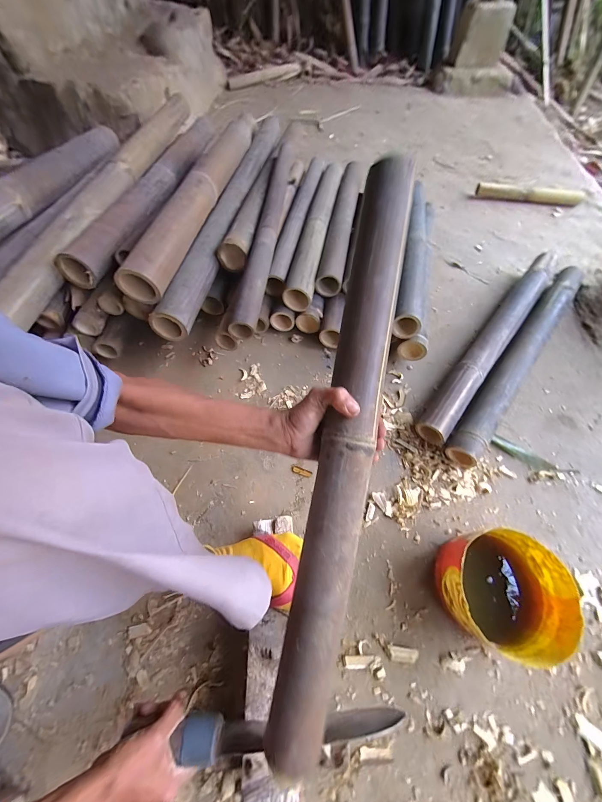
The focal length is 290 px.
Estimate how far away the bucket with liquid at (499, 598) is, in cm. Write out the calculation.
Endpoints: (437, 593), (582, 593)
True span ≈ 21.6 cm
Apparent span = 582 - 437 = 145 px
Depth = focal length · true span / apparent span = 290 · 21.6 / 145 = 43.2 cm
